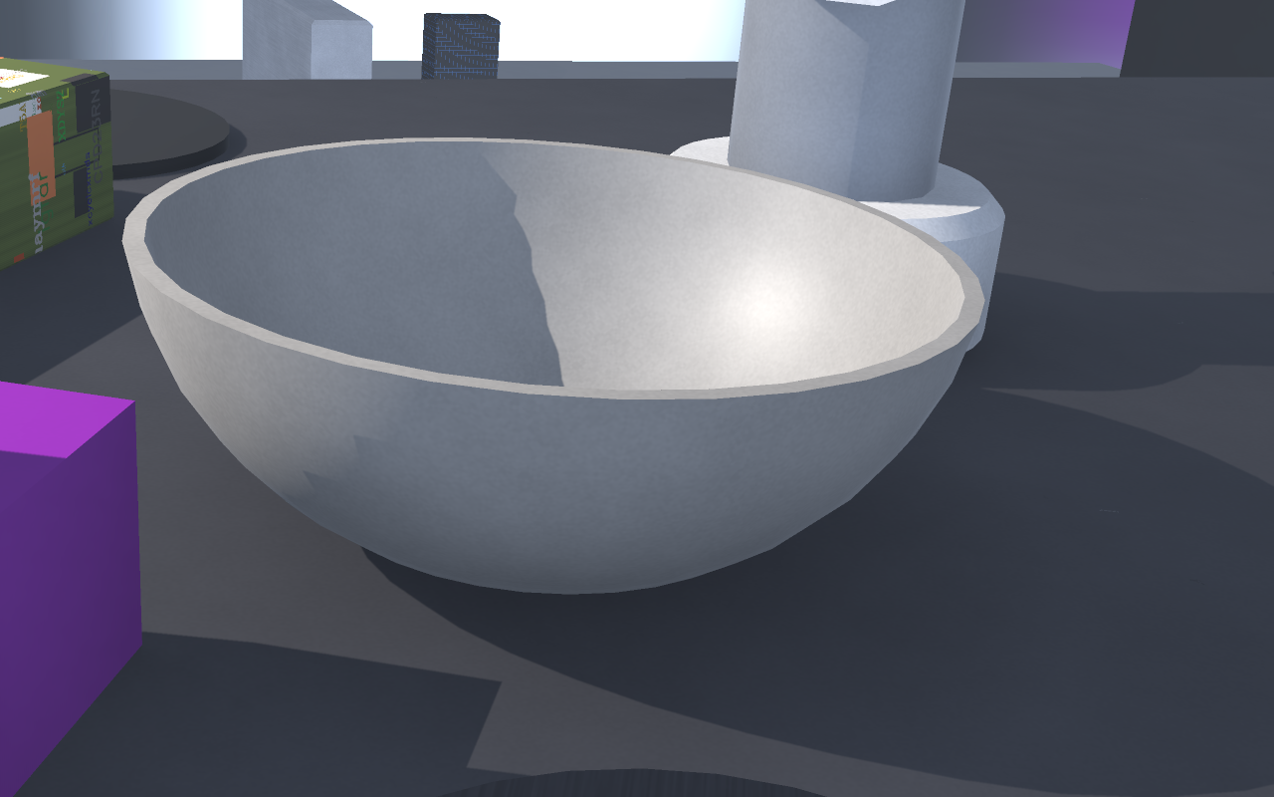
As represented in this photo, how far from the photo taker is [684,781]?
138 mm

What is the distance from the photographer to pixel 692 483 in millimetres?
198

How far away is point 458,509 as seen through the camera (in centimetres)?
20.0

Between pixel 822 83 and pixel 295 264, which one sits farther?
pixel 822 83

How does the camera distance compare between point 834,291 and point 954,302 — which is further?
point 834,291

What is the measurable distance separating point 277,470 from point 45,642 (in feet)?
0.129

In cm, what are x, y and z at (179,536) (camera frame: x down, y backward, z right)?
(2.1, -24.4, -7.1)

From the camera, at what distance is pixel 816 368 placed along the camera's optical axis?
11.02 inches

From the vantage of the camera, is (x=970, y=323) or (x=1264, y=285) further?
(x=1264, y=285)

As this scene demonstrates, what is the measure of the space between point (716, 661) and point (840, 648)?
0.77 inches

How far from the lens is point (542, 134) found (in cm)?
52.0

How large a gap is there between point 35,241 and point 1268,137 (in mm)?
483

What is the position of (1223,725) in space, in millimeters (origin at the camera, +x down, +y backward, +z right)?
(46, -221, 82)

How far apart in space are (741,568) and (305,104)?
1.087 feet

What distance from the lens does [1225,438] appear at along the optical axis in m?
0.323

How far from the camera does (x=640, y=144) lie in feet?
1.706

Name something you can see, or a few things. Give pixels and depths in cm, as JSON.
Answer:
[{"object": "bowl", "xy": [555, 312], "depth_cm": 30.4}]

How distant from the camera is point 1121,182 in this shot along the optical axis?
21.04 inches
